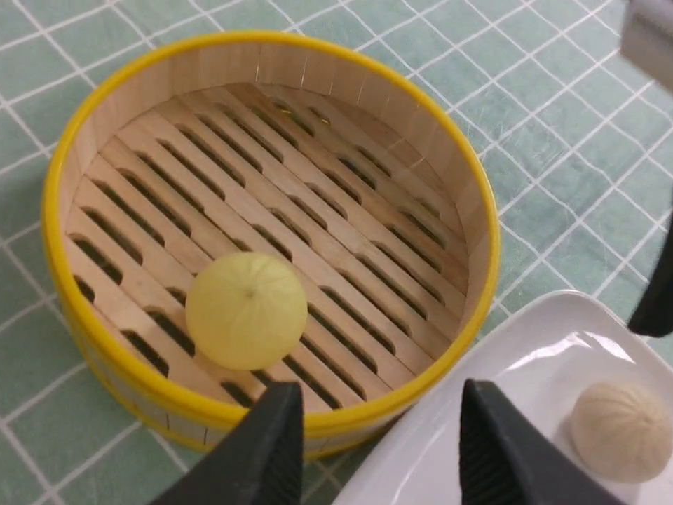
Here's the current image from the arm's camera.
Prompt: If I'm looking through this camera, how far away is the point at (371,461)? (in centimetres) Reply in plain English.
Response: Roughly 29.3 centimeters.

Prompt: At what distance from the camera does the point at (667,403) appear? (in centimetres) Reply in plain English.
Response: It's roughly 35.1 centimeters from the lens.

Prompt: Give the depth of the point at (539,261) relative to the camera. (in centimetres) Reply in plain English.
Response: About 39.7 centimeters.

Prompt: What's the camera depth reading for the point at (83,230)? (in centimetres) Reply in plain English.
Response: The point at (83,230) sits about 31.6 centimeters away.

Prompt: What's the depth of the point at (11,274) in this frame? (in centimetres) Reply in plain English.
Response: Maybe 32.6 centimeters.

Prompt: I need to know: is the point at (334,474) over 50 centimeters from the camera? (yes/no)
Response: no

